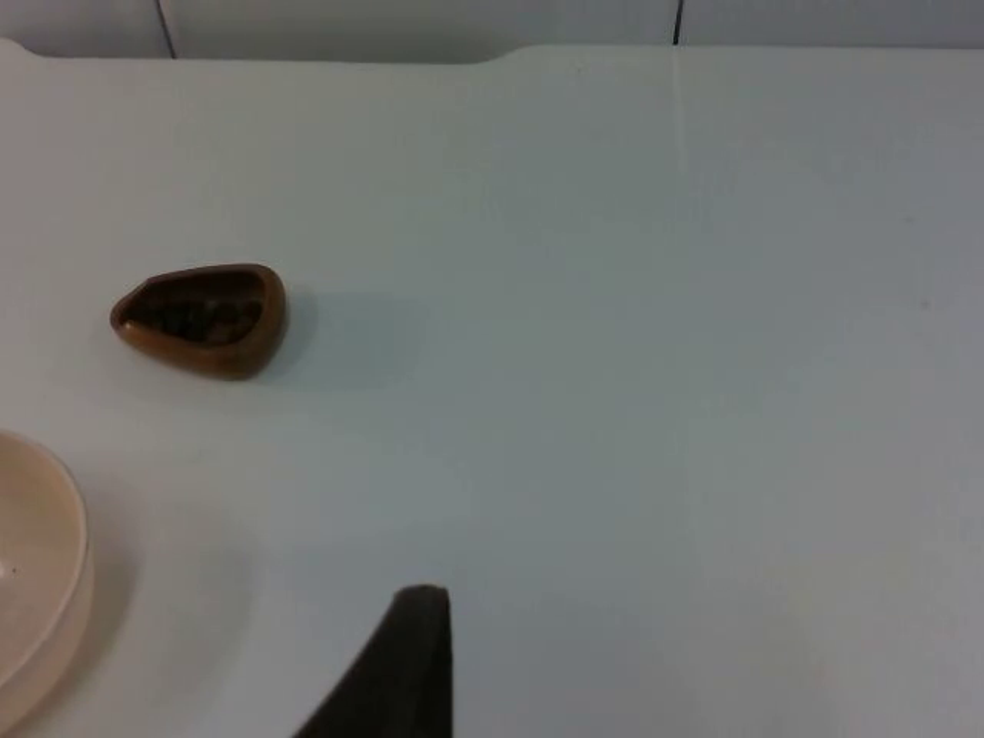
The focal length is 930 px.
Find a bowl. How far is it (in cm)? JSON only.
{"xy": [46, 560], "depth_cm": 43.2}
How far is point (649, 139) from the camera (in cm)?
64.8
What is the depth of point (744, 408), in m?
0.49
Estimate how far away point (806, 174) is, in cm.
61.8
